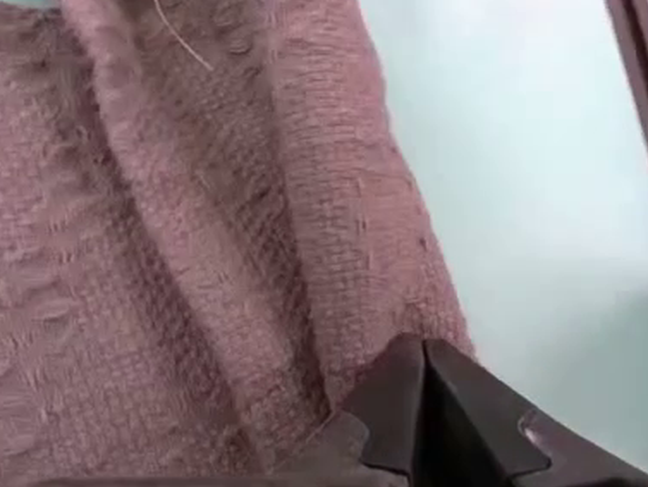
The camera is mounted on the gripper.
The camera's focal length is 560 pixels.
the surface at 205,458 camera range:
11.7 centimetres
the surface at 167,341 depth (from camera):
12.5 centimetres
distance from camera to the surface at 110,210:
13.4 centimetres
